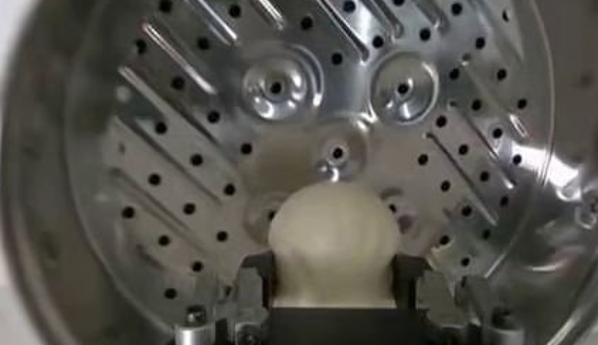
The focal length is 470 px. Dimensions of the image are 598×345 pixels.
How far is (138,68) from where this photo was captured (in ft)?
0.769

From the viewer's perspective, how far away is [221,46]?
0.784 feet

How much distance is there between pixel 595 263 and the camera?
24.9 centimetres

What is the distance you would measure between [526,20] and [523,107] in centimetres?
5.2

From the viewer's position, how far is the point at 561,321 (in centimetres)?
25.7

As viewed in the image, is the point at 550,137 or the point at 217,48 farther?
the point at 550,137

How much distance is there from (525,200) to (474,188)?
34mm

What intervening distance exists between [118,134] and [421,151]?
0.172 metres

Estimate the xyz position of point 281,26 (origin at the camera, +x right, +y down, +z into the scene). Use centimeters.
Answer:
(-0.9, -7.7, 24.1)

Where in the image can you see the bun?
(337,243)

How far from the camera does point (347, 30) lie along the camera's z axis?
248mm

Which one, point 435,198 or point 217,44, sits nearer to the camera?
point 217,44

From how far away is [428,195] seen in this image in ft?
0.946

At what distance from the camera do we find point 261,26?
239 millimetres

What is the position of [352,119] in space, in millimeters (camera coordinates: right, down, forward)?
(31, -31, 269)

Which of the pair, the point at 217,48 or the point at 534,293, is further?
the point at 534,293

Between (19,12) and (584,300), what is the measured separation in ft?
1.352

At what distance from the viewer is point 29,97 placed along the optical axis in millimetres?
192
